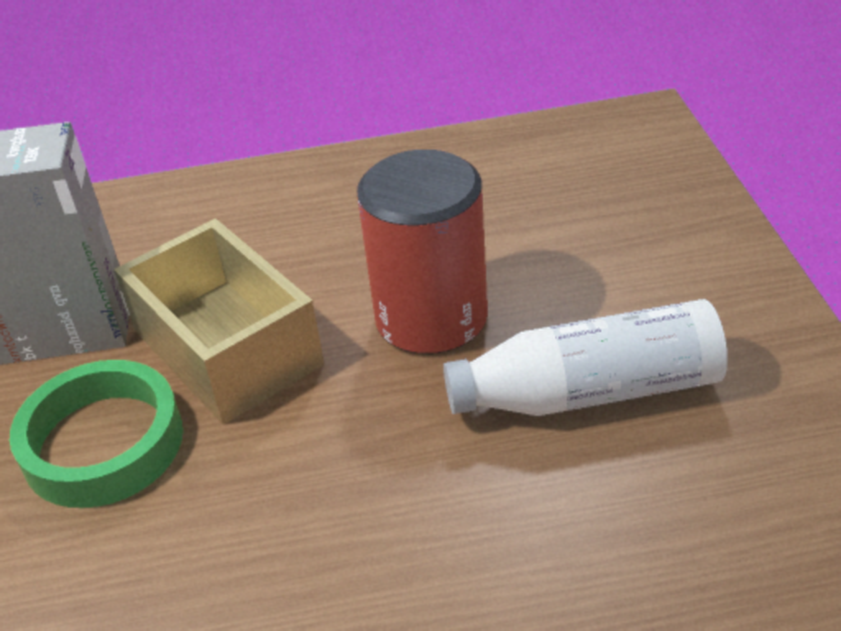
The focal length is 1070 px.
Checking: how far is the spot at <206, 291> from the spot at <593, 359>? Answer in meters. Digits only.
0.277
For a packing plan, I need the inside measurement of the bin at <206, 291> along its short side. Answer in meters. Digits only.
0.062
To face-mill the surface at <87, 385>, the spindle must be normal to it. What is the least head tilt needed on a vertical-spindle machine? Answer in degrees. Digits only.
90
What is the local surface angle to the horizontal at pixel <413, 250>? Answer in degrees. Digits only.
90
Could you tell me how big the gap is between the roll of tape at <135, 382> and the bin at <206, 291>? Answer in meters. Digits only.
0.014
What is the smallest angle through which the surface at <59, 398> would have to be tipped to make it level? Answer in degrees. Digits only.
89
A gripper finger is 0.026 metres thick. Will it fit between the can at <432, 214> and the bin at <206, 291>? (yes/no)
yes
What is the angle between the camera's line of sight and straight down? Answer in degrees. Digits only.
48
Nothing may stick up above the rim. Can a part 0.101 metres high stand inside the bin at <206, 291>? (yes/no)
no
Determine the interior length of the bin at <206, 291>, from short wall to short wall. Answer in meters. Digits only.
0.100
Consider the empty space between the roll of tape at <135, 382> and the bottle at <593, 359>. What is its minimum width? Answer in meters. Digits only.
0.160
